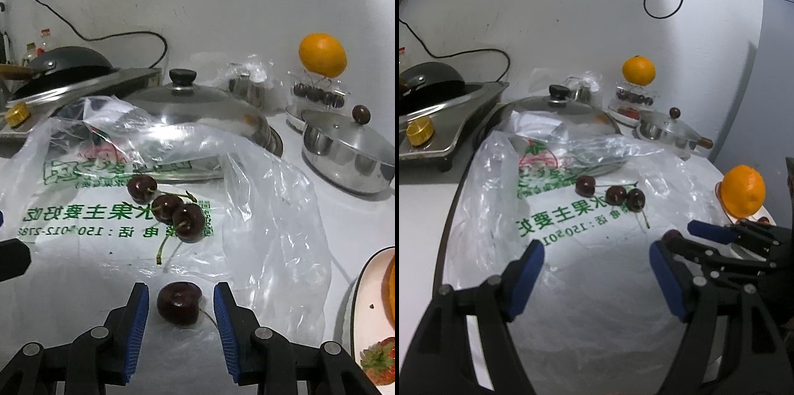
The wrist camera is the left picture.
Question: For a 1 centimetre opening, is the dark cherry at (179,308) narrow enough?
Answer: no

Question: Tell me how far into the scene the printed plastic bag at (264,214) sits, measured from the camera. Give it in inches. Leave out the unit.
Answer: 6.0

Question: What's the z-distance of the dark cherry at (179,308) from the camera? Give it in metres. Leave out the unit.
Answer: 0.133

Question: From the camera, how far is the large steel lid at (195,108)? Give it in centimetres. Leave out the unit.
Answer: 27.9

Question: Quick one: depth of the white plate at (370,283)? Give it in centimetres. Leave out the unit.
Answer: 13.9

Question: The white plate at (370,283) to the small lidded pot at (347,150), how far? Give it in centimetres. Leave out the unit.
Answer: 16.2

